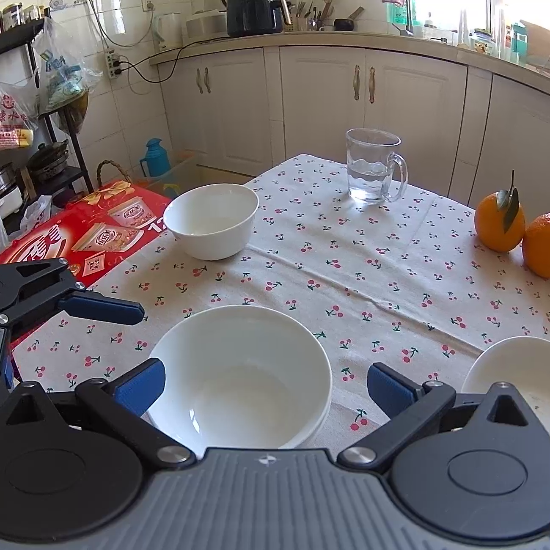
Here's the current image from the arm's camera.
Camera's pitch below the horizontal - 42°
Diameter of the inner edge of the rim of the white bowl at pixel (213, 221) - 0.10 m
